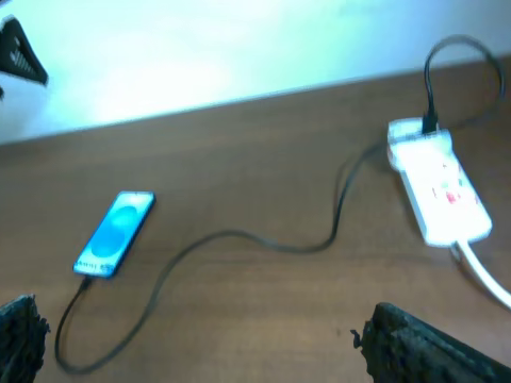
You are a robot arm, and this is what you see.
Determine whether the white adapter at pixel 449,211 is within 0.6 meters of the end-effector fingertips. -> Yes
How far left or right of the fingertips is the phone at pixel 106,248? Give it in meters. -> Left: 0.150 meters
How far does the hand have to reach forward to get level with the phone at pixel 106,248? Give it in meters. -> 0.356 meters
